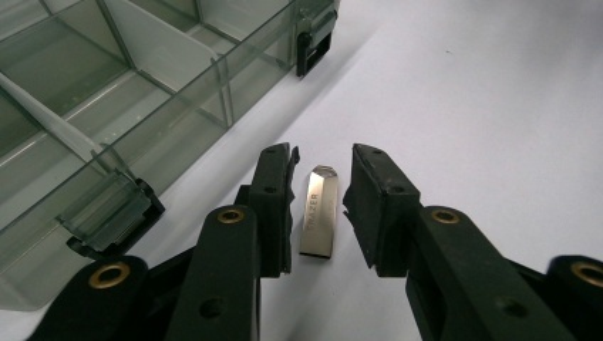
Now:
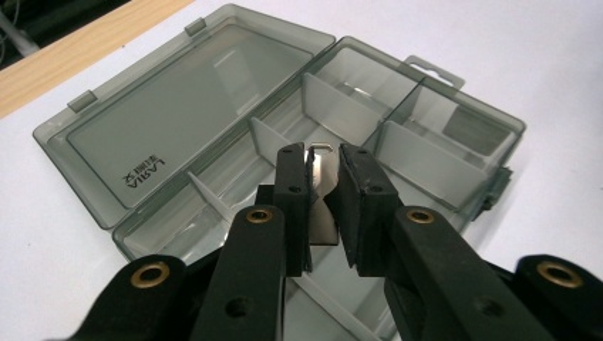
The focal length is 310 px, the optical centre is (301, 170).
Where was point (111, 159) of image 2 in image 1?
out of view
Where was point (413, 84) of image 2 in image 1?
out of view
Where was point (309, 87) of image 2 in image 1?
out of view
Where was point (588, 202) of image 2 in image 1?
[433, 63]
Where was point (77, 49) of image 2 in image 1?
out of view
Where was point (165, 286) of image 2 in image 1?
on the gripper
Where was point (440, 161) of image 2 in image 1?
out of view
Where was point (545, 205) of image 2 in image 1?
[390, 65]
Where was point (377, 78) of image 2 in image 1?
out of view
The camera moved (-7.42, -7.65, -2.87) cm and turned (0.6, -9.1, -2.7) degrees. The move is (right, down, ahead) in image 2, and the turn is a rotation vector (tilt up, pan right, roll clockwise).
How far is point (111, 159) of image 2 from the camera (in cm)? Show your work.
Same point in image 1: out of view, so can't triangulate
Depth ≈ 21.2 cm
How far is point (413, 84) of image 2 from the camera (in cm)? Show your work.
Same point in image 1: out of view, so can't triangulate
Depth ≈ 20.1 cm
